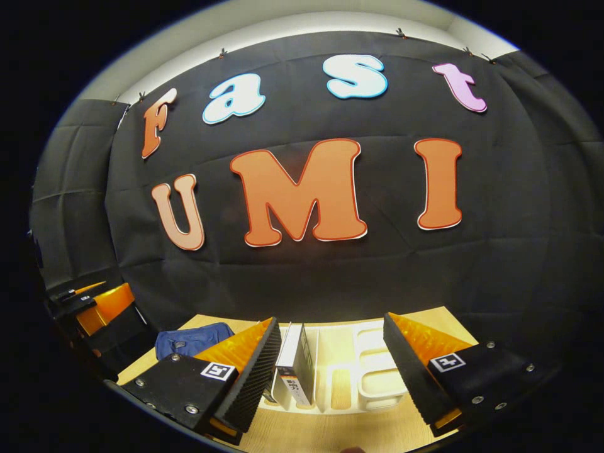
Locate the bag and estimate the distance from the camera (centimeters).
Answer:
[192, 340], 48.0 centimeters

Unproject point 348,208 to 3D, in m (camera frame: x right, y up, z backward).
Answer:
(0.126, 0.056, -0.540)

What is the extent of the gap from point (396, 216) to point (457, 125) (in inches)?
16.70

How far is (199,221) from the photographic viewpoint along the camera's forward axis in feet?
2.045

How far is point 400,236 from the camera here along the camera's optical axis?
545 millimetres

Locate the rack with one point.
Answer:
[352, 371]

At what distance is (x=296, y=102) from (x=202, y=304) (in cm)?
90.7

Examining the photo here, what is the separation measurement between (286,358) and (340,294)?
0.382 m

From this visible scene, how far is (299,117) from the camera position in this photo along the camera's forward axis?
0.504m

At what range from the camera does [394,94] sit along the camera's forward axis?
0.441m

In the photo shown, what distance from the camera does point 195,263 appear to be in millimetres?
675

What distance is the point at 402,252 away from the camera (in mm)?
556

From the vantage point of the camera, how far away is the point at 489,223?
1.551ft

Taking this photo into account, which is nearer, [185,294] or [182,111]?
[182,111]

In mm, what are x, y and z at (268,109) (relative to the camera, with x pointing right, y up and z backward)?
(-108, 396, -507)

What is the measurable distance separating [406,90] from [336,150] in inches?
13.74

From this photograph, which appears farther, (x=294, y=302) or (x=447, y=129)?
(x=294, y=302)

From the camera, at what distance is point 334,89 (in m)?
0.468

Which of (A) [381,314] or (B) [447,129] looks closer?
(B) [447,129]
